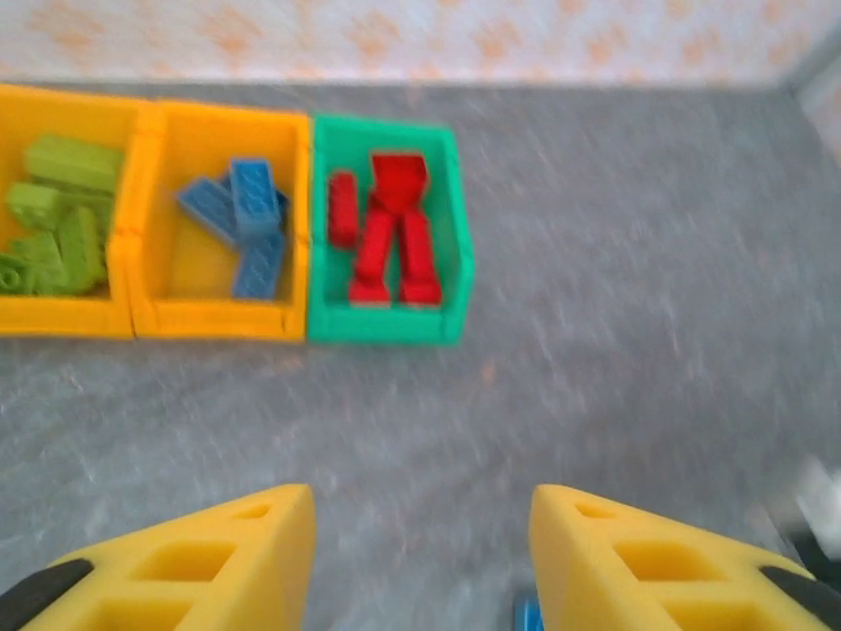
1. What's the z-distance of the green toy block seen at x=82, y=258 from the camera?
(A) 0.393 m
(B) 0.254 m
(A) 0.393 m
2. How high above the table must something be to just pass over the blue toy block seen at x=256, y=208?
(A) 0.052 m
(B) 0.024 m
(A) 0.052 m
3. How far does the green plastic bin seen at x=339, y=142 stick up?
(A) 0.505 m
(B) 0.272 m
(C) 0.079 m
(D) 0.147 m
(C) 0.079 m
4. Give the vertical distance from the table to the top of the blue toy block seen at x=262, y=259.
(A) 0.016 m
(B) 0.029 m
(B) 0.029 m
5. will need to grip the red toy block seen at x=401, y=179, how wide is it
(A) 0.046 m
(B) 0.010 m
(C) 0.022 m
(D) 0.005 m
(A) 0.046 m
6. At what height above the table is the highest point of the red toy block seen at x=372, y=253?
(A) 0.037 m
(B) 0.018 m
(A) 0.037 m
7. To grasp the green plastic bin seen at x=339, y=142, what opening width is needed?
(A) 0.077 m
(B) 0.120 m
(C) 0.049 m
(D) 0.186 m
(B) 0.120 m
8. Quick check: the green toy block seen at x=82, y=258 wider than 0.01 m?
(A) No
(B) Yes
(B) Yes
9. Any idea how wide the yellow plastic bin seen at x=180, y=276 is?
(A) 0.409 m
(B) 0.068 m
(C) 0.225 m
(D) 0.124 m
(D) 0.124 m
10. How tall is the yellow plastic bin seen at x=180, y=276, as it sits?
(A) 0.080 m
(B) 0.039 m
(A) 0.080 m
